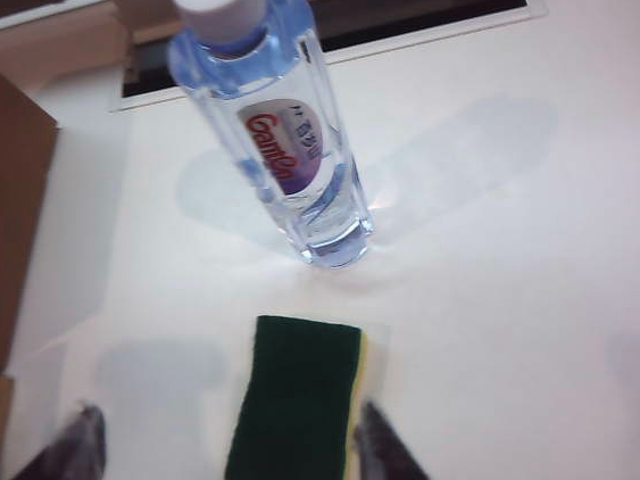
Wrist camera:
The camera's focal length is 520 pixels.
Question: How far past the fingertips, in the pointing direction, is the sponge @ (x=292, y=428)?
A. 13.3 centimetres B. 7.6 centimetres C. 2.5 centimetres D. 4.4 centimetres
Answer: A.

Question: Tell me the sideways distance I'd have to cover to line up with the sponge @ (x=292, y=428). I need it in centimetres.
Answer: right 1.2 centimetres

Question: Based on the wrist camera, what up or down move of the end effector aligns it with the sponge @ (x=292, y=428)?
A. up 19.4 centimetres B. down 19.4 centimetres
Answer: B.

